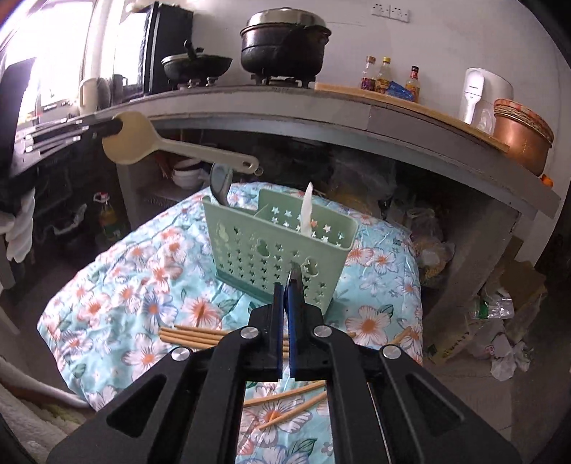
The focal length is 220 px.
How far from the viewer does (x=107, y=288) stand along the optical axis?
27.1 centimetres

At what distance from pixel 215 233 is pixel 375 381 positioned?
0.844 feet

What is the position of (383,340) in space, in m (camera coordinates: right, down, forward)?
(0.133, 0.146, 0.254)

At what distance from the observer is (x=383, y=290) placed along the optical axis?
1.066 ft

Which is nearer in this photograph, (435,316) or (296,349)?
(296,349)

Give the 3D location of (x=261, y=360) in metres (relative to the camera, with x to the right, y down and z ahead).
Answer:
(-0.009, 0.046, 0.070)

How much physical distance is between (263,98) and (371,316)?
0.48m

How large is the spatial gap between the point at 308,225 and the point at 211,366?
0.562ft

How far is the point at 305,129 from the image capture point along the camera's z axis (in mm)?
476

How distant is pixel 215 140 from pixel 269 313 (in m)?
1.30

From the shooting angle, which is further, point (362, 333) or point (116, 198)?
point (116, 198)

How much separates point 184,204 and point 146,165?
62.0 cm

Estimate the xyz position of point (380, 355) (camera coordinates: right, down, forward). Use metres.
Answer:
(0.034, 0.043, 0.065)

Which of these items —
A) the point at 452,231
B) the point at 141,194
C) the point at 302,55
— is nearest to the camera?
the point at 302,55

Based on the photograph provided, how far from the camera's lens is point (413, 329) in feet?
0.89

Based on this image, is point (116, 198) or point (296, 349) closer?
point (296, 349)

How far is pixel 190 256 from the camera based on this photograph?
1.155ft

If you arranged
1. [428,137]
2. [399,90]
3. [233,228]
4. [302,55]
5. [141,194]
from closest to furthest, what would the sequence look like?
[233,228] < [428,137] < [302,55] < [399,90] < [141,194]

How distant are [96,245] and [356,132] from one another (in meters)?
1.39

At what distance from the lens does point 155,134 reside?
19.0 centimetres

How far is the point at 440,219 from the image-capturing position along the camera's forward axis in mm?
691

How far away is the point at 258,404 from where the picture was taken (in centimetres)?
18.6

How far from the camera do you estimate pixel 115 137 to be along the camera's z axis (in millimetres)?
172
